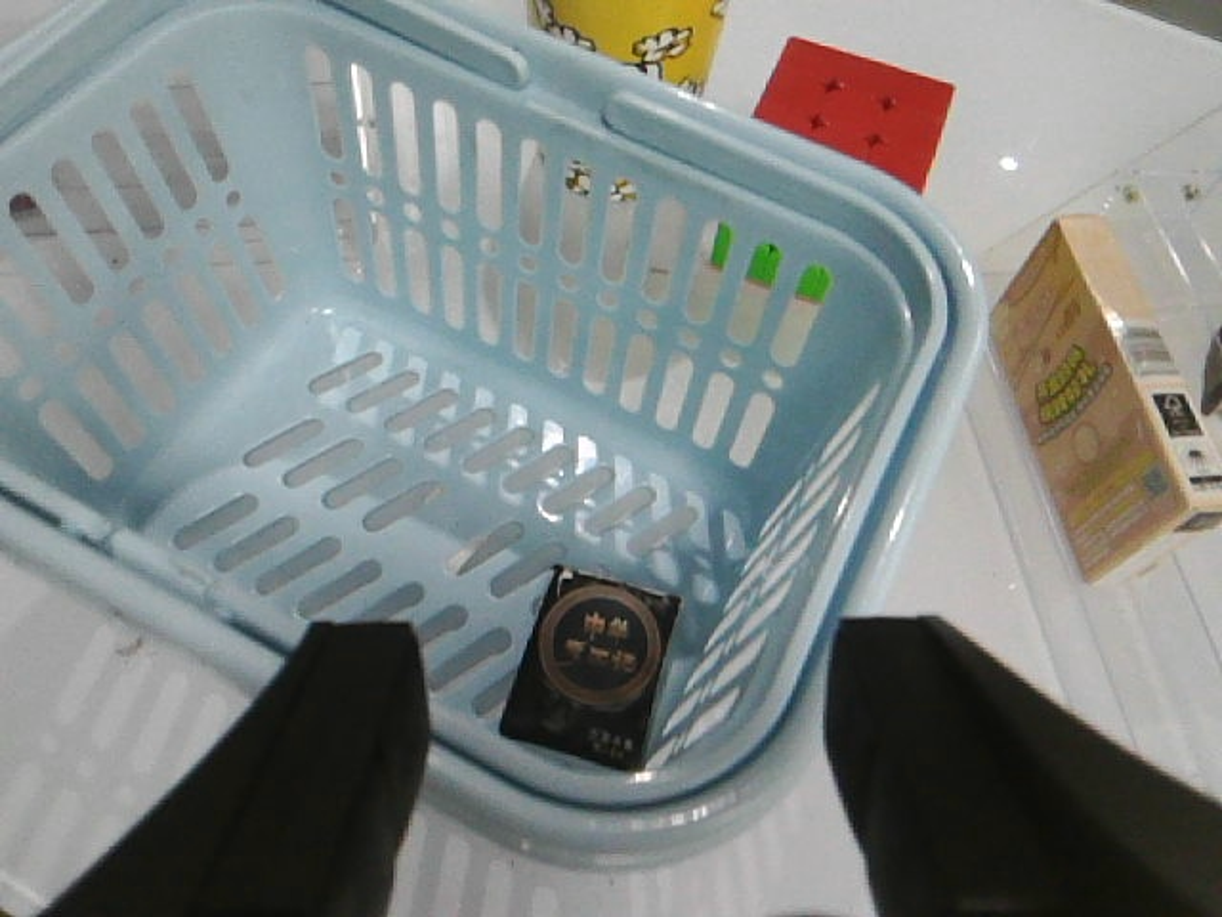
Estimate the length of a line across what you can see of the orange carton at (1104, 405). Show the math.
Physical size ≈ 15.3 cm
Opposite edges: (1036, 247), (1165, 547)
Size in the image = √((1165 − 1036)² + (547 − 247)²) = 327 px
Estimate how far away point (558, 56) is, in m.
0.32
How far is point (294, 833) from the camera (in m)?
0.08
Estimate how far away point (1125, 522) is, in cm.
40.4
